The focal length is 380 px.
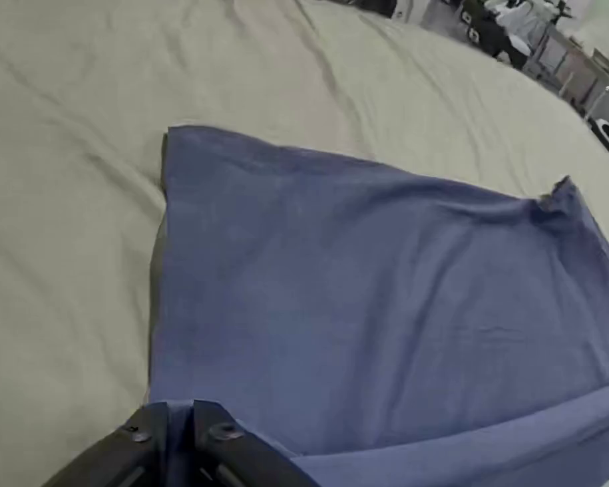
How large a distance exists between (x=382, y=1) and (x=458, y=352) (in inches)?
54.42

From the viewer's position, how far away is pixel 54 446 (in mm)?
132

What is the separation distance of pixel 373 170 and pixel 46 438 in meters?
0.315

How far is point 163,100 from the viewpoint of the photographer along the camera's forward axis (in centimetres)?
30.1

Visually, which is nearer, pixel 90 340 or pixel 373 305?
pixel 90 340

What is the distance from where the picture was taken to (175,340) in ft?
0.618

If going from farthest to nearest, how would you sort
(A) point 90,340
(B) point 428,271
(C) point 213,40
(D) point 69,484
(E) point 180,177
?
(C) point 213,40
(B) point 428,271
(E) point 180,177
(A) point 90,340
(D) point 69,484

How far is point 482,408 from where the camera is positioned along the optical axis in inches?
9.86

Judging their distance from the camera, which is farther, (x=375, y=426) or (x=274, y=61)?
(x=274, y=61)

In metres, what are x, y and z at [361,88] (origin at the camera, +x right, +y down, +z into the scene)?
(0.079, -0.188, 0.452)

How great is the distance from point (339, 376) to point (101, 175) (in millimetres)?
202

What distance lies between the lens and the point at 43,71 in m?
0.270

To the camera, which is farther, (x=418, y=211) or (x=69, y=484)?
(x=418, y=211)

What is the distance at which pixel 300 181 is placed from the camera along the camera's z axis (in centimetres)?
29.7

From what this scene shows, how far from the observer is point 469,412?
245mm

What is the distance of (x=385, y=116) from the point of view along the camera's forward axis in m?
0.426

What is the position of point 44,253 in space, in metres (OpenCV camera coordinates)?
(-0.146, 0.006, 0.180)

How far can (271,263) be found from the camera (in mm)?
242

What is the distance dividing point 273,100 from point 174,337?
0.863 feet

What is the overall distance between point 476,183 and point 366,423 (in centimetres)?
31.1

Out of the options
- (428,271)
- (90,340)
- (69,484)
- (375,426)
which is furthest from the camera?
(428,271)

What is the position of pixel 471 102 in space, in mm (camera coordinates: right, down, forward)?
(289, -220, 579)

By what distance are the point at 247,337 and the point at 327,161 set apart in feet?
0.584
